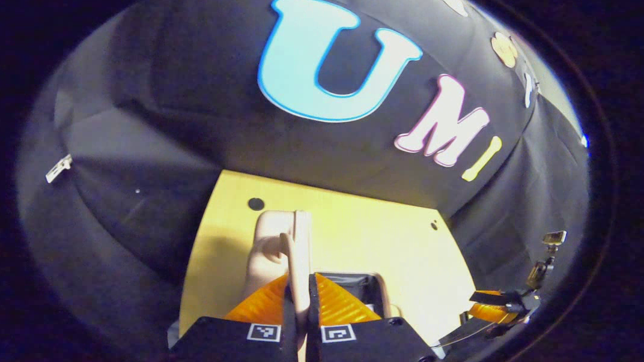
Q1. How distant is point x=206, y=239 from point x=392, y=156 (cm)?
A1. 59.3

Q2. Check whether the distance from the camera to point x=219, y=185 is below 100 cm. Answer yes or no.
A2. Yes.

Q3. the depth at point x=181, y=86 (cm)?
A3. 28.5

